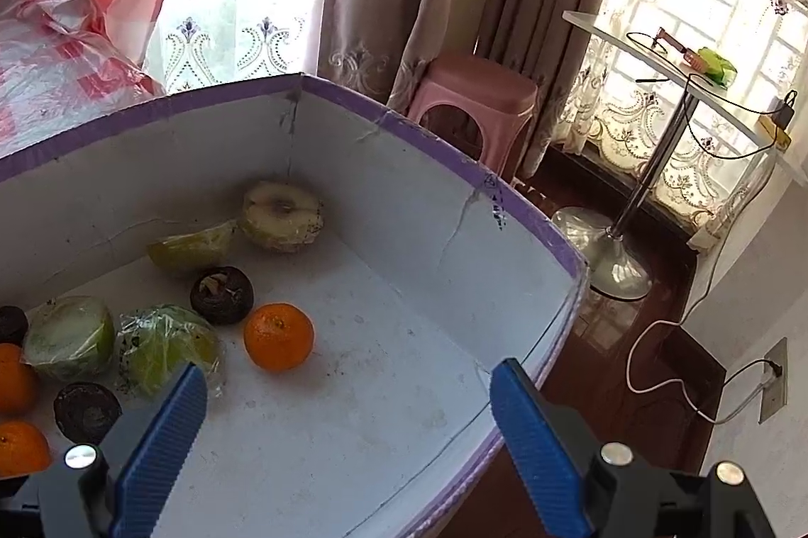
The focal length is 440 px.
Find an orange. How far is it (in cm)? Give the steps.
Position in the image: (279, 333)
Endpoints: (243, 337), (313, 337)
Size in pixels = 313 - 243 = 70 px
Actual size: about 4.1 cm
Depth = focal length * actual size / size in pixels = 440 * 4.1 / 70 = 25.8 cm
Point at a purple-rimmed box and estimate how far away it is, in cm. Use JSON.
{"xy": [318, 471], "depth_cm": 21.7}
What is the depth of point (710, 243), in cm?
116.8
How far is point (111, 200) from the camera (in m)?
0.260
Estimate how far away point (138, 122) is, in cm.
24.5
